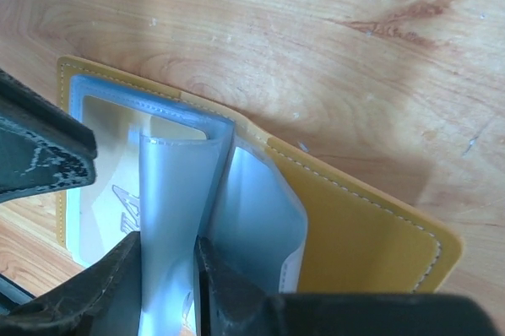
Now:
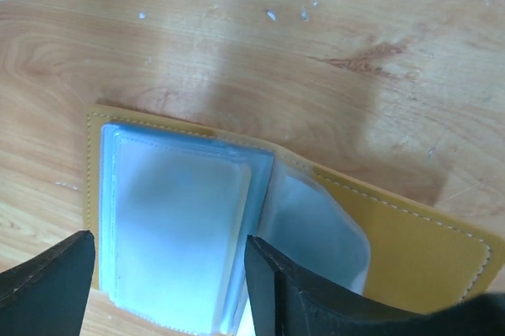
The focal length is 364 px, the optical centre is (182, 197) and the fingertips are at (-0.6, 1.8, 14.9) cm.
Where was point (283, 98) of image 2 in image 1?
[294, 69]
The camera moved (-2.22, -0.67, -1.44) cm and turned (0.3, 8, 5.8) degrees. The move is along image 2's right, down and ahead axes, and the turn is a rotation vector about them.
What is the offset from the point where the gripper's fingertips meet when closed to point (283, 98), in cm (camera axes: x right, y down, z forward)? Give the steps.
In image 1: (294, 69)
Lens distortion: small
With the camera's turn undone = (294, 69) rotated by (-0.3, -8, -5.8) degrees = (227, 67)
Parallax in x = 227 − 283 = -56 px
Pixels from centre = 227 − 182 = 45 px
Depth = (focal length × move right − pixels from centre × move ahead) ÷ parallax = (364 × (-2.22) − 45 × (-1.44)) ÷ (-56) = (-808.08 − (-64.8)) ÷ (-56) = -743.28 ÷ (-56) = 13.3 cm
Right of the camera = (x − centre x) × depth ÷ focal length = (283 − 182) × 13.3 ÷ 364 = 3.7 cm
Down from the camera = (y − centre y) × depth ÷ focal length = (98 − 197) × 13.3 ÷ 364 = -3.6 cm
Offset = (right, down, depth) − fingertips = (3.7, -3.6, 13.3) − (-0.6, 1.8, 14.9) = (4.3, -5.4, -1.6) cm
Would the fingertips close on that exact spot? no
